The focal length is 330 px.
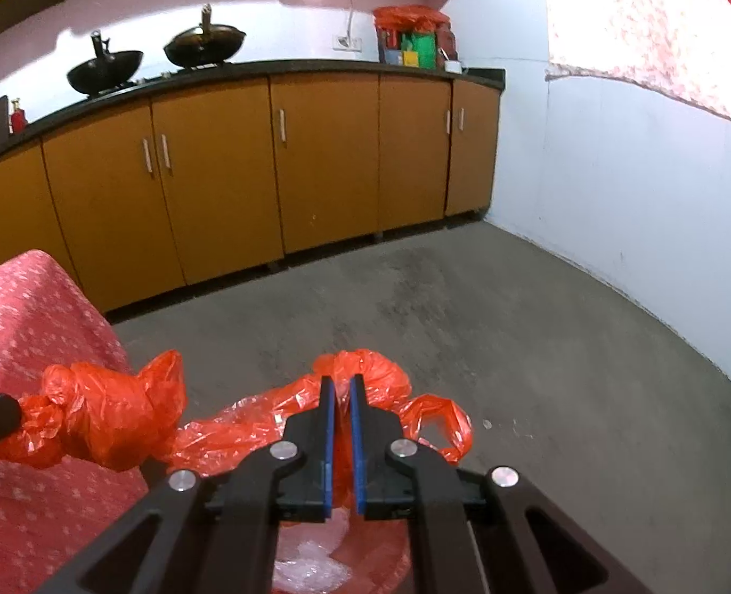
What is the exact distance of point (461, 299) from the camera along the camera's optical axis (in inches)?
43.55

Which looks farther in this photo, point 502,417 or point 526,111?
point 526,111

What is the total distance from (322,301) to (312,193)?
15.77 inches

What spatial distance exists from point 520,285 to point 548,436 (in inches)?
26.99

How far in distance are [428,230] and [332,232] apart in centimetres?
55.0

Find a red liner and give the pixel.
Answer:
(376, 566)

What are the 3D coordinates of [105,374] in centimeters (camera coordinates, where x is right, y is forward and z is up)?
(-12.6, 11.9, -3.7)

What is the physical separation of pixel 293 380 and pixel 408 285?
1.832ft

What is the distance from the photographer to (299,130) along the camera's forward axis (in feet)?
3.25

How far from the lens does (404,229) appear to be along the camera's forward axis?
1.59 meters

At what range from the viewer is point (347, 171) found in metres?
1.17

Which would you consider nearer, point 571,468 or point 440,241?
point 571,468

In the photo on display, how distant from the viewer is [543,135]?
126.0 centimetres

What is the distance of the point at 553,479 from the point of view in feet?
1.79

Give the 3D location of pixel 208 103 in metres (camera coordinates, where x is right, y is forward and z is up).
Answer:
(-0.466, 0.786, 0.596)

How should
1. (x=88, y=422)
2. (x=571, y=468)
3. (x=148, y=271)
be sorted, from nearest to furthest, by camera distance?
(x=88, y=422), (x=571, y=468), (x=148, y=271)

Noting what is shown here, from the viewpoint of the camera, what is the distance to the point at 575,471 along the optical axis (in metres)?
0.55

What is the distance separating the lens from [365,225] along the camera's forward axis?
1340mm
